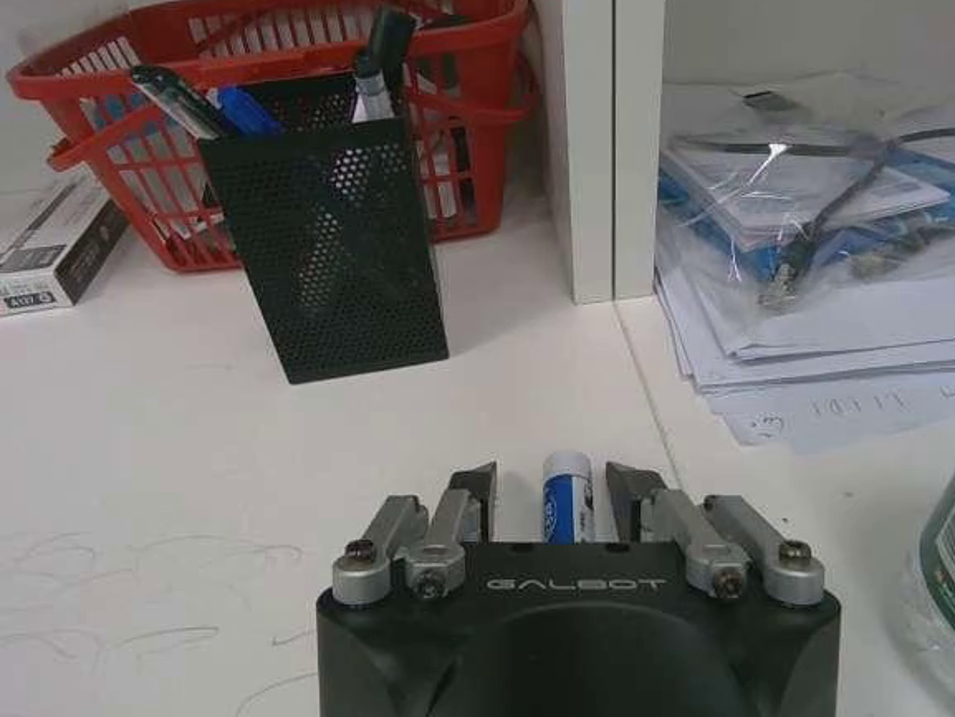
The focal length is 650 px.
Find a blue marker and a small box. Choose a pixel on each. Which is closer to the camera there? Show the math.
Blue marker: pixel (568, 469), depth ≈ 21.7 cm
Small box: pixel (60, 232), depth ≈ 37.7 cm
Comparison: 21.7 < 37.7
Closer: blue marker
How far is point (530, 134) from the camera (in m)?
0.423
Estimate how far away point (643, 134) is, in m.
0.266
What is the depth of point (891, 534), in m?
0.205
